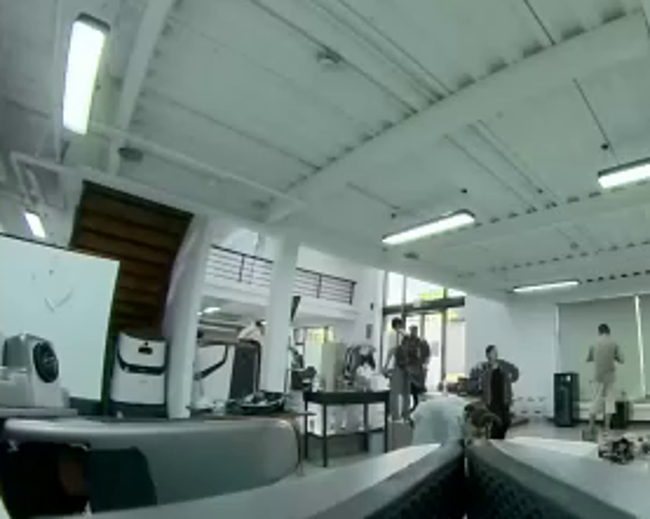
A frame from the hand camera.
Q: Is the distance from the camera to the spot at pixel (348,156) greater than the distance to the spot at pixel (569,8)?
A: yes
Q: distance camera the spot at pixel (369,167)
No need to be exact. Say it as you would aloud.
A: two hundred eighty-seven centimetres
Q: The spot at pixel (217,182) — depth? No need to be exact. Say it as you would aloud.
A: four hundred four centimetres
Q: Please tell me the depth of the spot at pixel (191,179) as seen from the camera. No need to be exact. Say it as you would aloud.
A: four hundred three centimetres
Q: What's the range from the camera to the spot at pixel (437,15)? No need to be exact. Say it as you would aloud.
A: one hundred sixty-four centimetres
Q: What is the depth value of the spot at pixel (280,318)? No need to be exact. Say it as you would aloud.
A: four hundred forty-two centimetres
